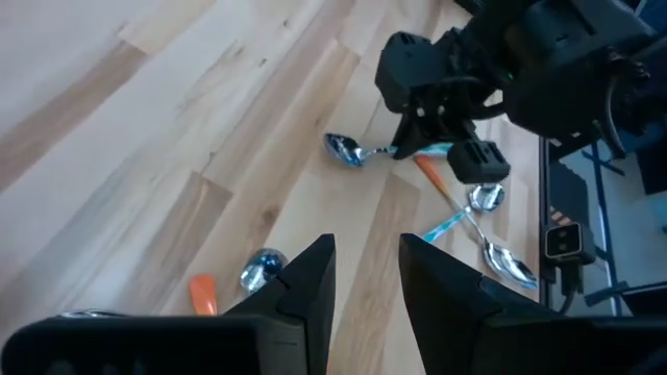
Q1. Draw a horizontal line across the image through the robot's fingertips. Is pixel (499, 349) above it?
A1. No

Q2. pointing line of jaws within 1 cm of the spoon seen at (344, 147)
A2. No

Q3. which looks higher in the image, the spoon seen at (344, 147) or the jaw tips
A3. The spoon seen at (344, 147)

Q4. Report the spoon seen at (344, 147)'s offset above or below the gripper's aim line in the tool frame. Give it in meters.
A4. down: 0.024

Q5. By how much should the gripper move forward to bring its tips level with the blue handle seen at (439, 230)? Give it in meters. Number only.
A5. 0.242

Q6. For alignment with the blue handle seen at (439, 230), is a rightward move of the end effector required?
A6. Yes

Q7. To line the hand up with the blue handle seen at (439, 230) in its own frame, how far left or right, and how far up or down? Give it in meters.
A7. right: 0.103, down: 0.114

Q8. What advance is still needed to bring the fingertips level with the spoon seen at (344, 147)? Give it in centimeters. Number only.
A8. 25.9

